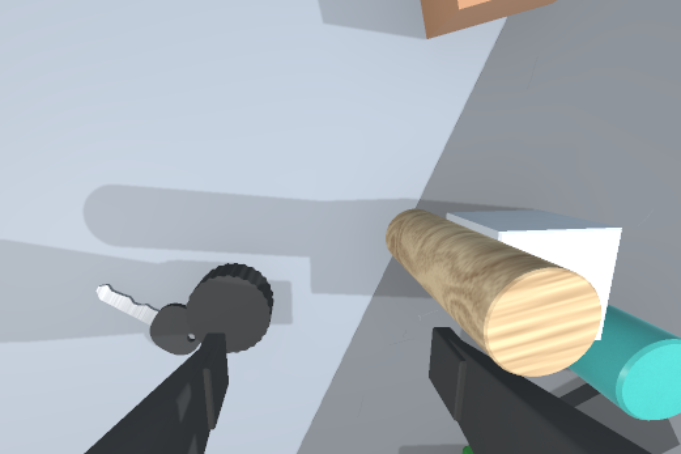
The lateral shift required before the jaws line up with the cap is 4 centimetres left.
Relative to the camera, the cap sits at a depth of 14 centimetres.
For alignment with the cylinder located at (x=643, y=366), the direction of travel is right.
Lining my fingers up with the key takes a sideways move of 7 centimetres left.
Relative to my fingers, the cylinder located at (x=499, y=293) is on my right.
